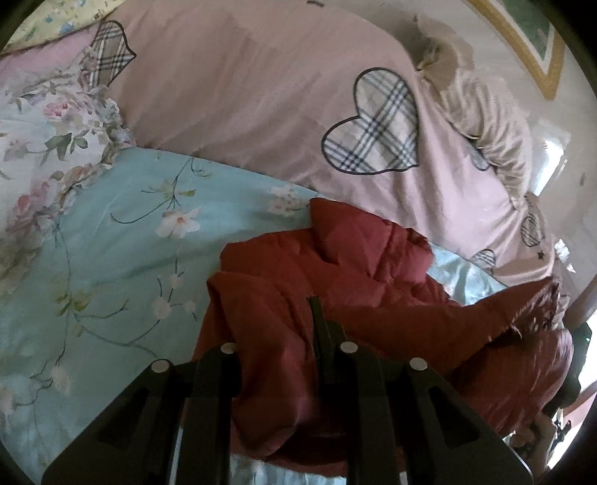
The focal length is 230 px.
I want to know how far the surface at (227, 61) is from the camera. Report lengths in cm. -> 26.4cm
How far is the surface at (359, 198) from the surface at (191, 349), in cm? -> 39.1cm
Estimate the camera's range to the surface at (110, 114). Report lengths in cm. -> 29.5cm
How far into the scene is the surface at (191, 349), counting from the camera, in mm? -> 233mm
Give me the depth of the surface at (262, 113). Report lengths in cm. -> 32.6cm
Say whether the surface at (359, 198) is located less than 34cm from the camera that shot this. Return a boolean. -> false
